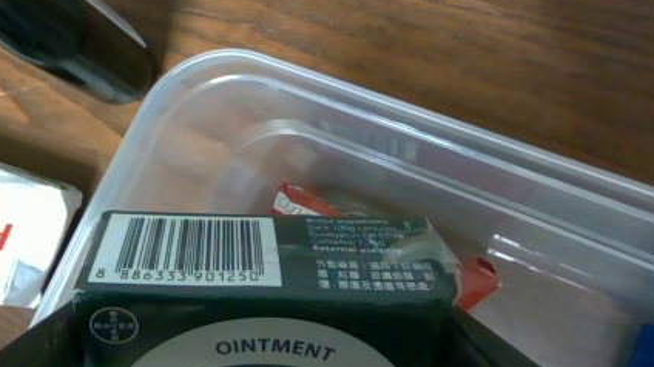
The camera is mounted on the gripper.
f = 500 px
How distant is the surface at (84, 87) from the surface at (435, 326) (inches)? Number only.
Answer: 6.4
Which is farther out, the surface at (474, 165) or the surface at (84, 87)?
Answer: surface at (84, 87)
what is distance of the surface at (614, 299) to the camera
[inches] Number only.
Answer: 6.7
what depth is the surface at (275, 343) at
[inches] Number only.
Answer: 3.1
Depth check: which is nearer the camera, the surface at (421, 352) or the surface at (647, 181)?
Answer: surface at (421, 352)
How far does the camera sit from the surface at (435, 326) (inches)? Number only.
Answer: 3.2
